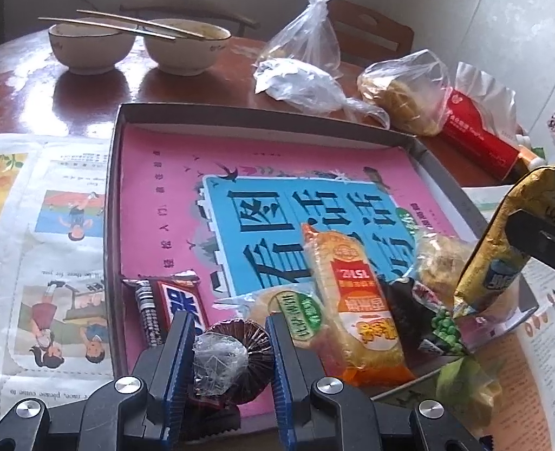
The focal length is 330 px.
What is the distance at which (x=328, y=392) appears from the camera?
0.253ft

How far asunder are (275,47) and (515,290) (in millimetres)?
438

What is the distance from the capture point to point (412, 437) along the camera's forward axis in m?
0.06

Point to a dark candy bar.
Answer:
[175,304]

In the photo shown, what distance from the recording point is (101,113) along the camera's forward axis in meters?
0.28

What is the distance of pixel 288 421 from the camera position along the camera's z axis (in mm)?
72

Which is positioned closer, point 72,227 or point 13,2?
point 72,227

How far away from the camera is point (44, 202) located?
0.591 ft

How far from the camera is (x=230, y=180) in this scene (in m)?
0.24

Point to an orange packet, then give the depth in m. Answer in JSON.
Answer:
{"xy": [359, 298], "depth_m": 0.166}

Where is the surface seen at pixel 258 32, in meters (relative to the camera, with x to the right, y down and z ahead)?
(-0.052, -0.753, 1.153)

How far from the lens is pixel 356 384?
0.14m

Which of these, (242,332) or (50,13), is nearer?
(242,332)

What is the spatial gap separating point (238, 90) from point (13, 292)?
13.48 inches

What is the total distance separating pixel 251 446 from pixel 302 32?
500 millimetres

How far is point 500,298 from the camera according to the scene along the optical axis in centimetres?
19.3

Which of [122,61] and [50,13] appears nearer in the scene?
[122,61]

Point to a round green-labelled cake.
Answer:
(293, 314)

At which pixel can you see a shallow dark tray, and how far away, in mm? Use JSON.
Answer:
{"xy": [239, 112], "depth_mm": 265}

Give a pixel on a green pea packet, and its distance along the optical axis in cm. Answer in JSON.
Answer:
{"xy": [436, 321], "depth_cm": 16.0}

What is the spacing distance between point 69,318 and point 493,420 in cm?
24.8

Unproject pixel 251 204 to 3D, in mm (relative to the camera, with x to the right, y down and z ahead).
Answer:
(-18, -14, 227)
